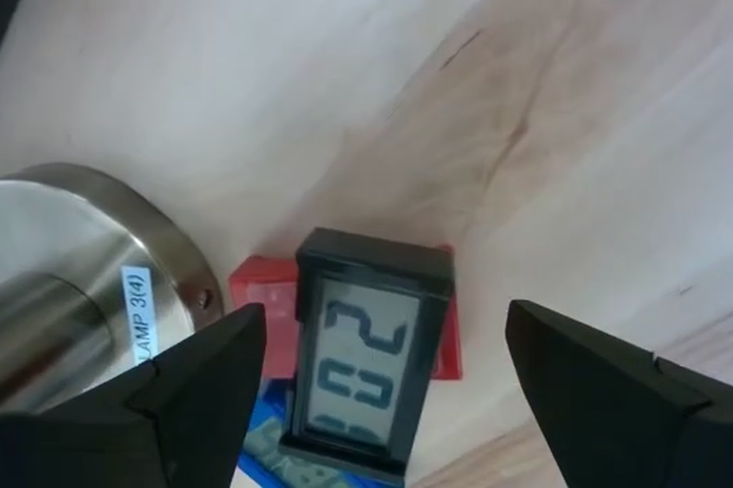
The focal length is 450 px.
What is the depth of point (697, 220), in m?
0.113
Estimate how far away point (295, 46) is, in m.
0.116
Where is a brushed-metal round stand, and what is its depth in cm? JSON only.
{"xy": [38, 289], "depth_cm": 12.7}
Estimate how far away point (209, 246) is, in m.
0.145
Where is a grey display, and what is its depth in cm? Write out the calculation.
Location: (360, 353)
Edge pixels: (299, 336), (432, 371)
Apparent span = √((432 − 299)² + (371 − 336)²) = 138 px
Actual span ≈ 3.2 cm
Depth = focal length × actual span / apparent span = 450 × 3.2 / 138 = 10.4 cm
